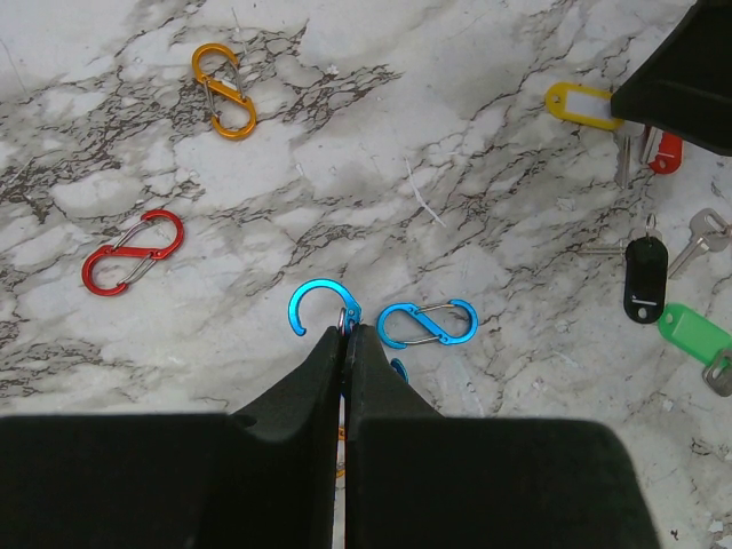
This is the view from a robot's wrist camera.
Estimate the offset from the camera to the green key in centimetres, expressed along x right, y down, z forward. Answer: 18.4, 3.2, 24.7
